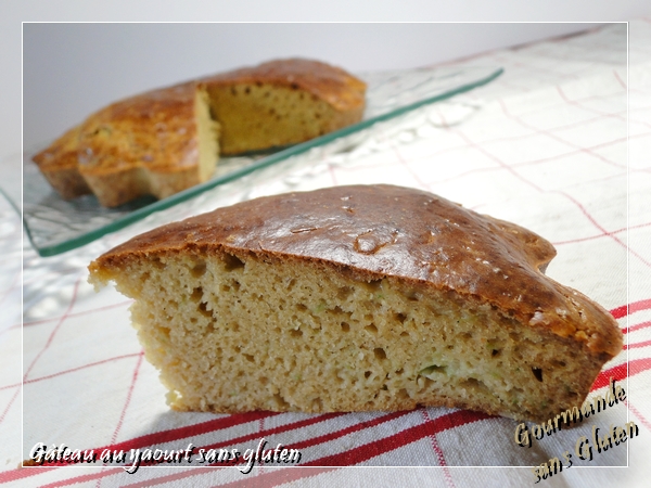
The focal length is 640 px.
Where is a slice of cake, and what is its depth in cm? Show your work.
Location: (358, 307)
Opposite edges: (93, 281), (618, 333)
Span in pixels = sqrt((618 - 93)**2 + (333 - 281)**2) = 528 px
Real span ~ 12.7 cm
Distance from the camera = focal length * real span / span in pixels = 640 * 12.7 / 528 = 15.4 cm
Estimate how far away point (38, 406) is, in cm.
17.4
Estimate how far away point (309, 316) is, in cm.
15.5
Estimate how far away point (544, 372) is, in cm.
14.1
